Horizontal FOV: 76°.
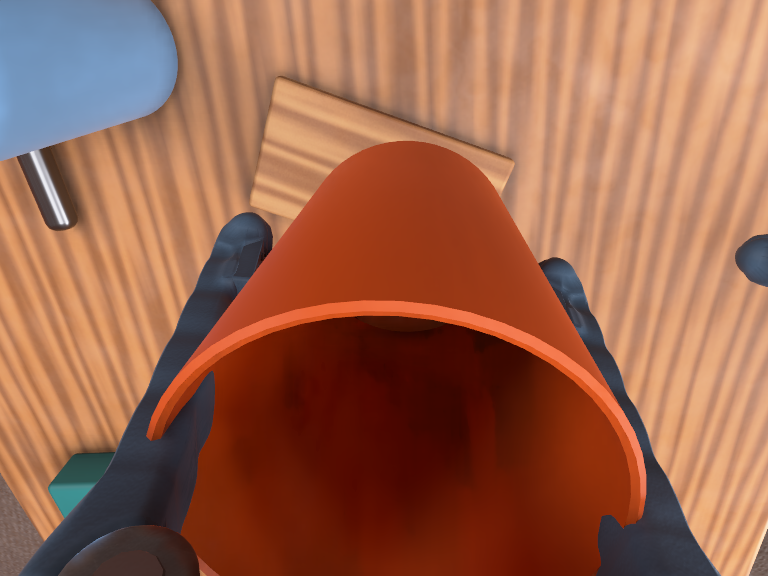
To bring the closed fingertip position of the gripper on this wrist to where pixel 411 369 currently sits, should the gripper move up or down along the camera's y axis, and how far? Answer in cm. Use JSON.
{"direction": "down", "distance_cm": 3.6}

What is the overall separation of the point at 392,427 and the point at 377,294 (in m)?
0.107

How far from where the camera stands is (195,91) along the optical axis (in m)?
0.430

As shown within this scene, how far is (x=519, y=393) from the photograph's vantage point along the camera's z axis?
150 millimetres

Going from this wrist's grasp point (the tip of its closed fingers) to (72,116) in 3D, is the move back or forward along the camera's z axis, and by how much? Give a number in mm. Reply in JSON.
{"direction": "forward", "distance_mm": 122}

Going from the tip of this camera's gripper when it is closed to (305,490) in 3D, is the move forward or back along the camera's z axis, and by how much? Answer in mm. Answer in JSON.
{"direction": "back", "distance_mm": 40}

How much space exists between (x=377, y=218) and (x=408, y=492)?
87 millimetres

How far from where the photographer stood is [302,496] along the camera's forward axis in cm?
13.5

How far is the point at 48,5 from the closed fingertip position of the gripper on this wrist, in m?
0.263

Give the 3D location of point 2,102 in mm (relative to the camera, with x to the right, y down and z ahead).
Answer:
(-186, -90, 238)

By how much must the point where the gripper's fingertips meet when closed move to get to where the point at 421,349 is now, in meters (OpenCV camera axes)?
(0.010, 0.029, 0.028)

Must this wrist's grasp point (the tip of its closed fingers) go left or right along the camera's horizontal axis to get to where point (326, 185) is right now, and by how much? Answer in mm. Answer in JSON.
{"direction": "left", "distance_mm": 24}

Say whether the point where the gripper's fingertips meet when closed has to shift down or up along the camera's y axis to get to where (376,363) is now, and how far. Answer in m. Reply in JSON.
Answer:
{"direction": "down", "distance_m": 0.034}

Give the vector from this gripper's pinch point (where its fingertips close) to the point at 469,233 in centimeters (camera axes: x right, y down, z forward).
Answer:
(1.3, -0.8, -7.5)

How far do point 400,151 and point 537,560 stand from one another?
0.125 m

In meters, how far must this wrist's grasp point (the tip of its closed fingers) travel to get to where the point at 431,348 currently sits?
0.042

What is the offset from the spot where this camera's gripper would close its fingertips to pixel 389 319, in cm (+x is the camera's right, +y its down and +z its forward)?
(-0.3, 1.8, 3.8)

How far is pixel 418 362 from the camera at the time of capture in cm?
19.7

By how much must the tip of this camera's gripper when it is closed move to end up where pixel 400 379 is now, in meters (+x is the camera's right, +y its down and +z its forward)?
(0.001, 0.039, 0.013)

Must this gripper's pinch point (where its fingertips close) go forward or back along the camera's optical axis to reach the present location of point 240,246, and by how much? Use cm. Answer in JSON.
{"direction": "back", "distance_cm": 2.4}
